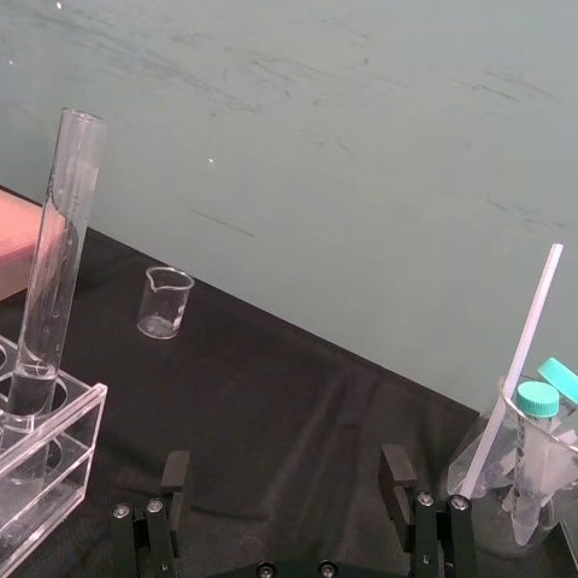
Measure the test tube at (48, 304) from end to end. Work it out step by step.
Real size: about 13.2 cm
Edges: (27, 414), (85, 114)
Size in pixels = sqrt((85 - 27)^2 + (414 - 114)^2) = 306 px
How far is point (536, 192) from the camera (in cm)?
62.7
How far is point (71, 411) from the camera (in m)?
0.20
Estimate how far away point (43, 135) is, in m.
0.85
